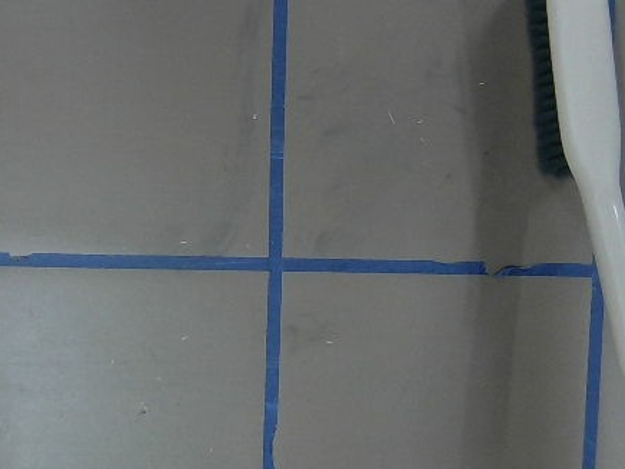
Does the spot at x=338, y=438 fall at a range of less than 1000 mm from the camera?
yes
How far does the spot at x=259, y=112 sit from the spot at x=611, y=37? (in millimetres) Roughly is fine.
237 mm
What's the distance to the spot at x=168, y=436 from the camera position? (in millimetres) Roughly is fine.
475 mm
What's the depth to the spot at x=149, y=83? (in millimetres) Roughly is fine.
467 mm
